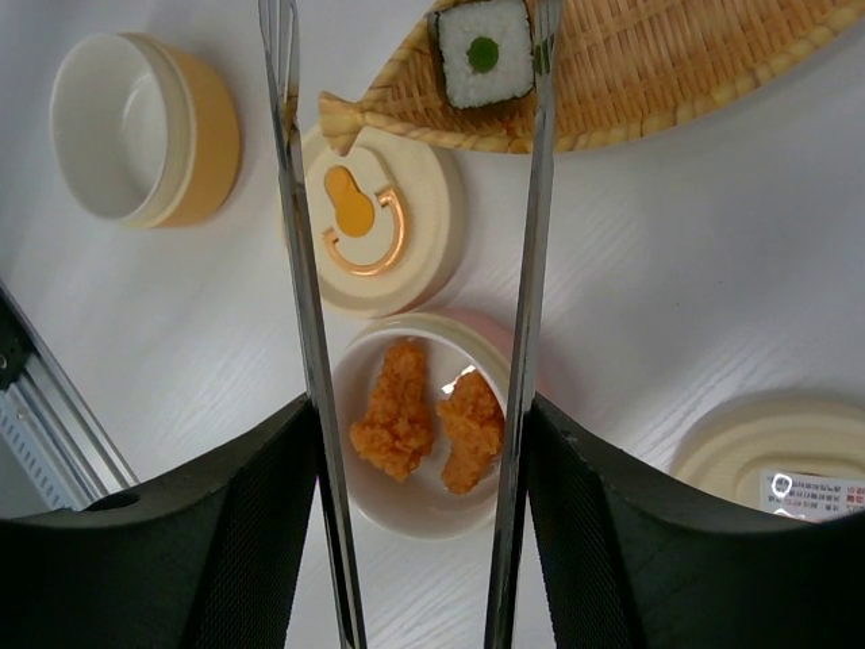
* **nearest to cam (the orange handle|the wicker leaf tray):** wicker leaf tray
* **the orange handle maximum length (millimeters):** 40
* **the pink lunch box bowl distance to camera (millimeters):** 262
